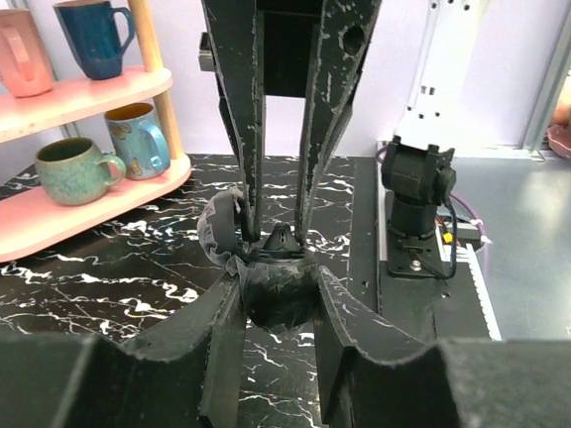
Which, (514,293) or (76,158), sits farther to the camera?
(76,158)

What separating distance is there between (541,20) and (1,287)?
3.093 feet

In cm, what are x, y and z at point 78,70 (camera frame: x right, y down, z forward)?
(-44.2, -30.6, 82.6)

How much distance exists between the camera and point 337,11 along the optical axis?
0.417 ft

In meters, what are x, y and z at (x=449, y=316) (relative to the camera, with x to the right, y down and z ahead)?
(0.191, 0.120, 0.446)

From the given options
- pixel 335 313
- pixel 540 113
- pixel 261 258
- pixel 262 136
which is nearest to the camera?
pixel 335 313

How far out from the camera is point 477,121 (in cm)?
77.0

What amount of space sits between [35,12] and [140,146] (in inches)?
16.03

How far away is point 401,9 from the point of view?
2.266 feet

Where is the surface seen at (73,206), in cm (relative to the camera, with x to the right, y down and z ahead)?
(-35.1, -1.2, 63.5)

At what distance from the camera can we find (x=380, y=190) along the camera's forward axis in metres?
0.675

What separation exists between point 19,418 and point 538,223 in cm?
68.3

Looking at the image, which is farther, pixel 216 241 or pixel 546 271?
pixel 546 271

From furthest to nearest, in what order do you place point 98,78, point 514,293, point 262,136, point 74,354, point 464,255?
point 98,78 → point 464,255 → point 514,293 → point 262,136 → point 74,354

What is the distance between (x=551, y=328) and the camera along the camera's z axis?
0.427 m

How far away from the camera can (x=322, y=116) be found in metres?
0.142

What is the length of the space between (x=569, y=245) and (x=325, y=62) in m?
0.565

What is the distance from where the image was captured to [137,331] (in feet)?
1.497

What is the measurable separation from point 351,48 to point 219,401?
0.116m

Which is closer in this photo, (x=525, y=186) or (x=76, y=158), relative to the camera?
(x=76, y=158)

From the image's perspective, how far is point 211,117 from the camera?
0.850 metres

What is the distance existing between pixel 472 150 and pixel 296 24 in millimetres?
731

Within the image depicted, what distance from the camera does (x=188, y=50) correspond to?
2.533 feet
